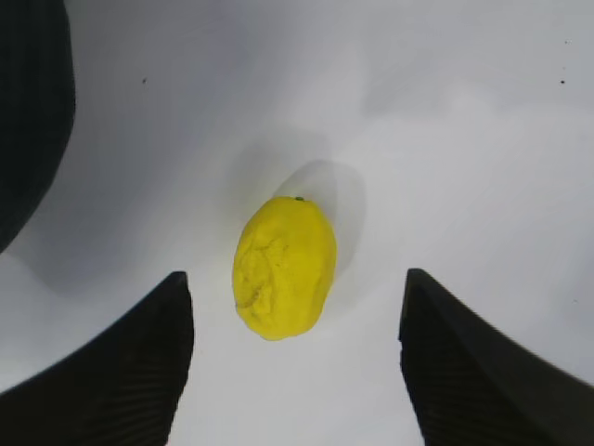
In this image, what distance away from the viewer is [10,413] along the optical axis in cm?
6.2

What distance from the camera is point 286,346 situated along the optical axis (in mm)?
256

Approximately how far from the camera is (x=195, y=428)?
0.26m

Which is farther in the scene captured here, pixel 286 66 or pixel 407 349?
pixel 286 66

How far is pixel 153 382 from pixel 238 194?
6.11 inches

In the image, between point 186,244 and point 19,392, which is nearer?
point 19,392

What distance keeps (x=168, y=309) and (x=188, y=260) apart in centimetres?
14.8

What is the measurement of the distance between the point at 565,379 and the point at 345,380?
206mm

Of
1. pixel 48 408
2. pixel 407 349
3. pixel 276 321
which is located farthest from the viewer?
pixel 276 321

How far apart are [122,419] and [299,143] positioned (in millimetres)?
181

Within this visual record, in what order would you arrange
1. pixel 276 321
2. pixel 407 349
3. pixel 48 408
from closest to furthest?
pixel 48 408, pixel 407 349, pixel 276 321

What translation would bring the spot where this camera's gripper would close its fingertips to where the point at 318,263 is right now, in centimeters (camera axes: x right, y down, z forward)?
(1.0, 0.0, 8.0)

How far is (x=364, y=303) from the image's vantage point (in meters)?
0.26

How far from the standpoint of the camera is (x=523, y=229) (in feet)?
0.82

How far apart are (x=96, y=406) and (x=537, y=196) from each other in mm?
243

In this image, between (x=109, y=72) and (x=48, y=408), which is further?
(x=109, y=72)

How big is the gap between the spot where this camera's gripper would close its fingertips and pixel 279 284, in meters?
0.07

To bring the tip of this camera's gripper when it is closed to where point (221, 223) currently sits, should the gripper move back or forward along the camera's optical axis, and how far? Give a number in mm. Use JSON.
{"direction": "forward", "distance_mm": 119}

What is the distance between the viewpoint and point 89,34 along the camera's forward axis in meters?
0.23

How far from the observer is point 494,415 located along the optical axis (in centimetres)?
6.8

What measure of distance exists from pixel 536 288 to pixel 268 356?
0.511 feet

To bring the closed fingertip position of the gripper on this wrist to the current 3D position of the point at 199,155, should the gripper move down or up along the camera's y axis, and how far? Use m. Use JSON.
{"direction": "up", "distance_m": 0.052}

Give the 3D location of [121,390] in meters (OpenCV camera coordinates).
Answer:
(-0.028, 0.029, 0.073)

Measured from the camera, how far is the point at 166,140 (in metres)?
0.23

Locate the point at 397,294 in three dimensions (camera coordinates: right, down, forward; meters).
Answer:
(0.055, 0.049, 0.256)

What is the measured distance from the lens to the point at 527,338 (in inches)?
10.36

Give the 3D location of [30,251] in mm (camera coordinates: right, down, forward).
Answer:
(-140, 23, 240)
